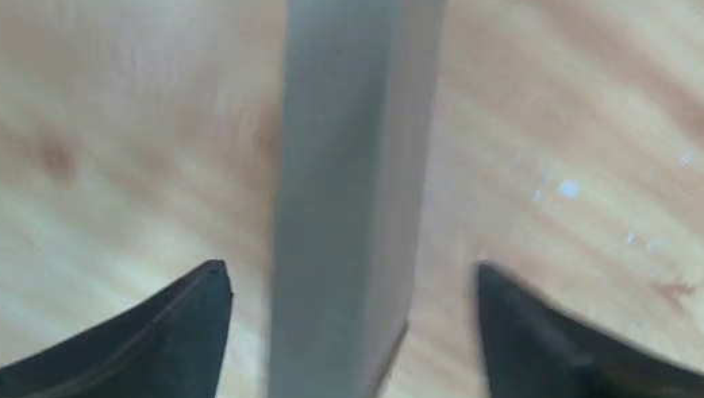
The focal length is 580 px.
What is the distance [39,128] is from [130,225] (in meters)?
0.046

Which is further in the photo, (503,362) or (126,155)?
(126,155)

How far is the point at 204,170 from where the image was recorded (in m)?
0.215

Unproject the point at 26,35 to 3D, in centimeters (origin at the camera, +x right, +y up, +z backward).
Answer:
(-11.0, 5.5, -19.6)

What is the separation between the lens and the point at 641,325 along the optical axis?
25.9 cm

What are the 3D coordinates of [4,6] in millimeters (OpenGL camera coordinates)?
(-116, 64, -193)

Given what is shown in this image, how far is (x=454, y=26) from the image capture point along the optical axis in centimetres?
21.7

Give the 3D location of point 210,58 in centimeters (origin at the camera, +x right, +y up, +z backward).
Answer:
(-5.0, 5.0, -20.6)

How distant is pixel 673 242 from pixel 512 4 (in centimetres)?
12.7

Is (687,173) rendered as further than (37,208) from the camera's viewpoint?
Yes

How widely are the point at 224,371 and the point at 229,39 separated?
0.129 m

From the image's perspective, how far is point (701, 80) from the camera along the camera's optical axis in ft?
0.779

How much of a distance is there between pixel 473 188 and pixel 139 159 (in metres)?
0.128

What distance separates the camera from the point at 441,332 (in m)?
0.244

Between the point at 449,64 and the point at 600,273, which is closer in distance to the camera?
the point at 449,64

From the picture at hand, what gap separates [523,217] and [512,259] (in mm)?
18

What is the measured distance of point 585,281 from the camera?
0.820ft

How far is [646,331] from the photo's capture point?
261mm

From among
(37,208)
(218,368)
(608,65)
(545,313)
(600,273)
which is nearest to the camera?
(545,313)

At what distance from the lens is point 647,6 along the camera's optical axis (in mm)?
227

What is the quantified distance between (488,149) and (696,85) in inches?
3.63

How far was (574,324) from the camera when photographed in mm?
100

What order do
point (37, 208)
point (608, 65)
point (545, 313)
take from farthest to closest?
point (608, 65)
point (37, 208)
point (545, 313)
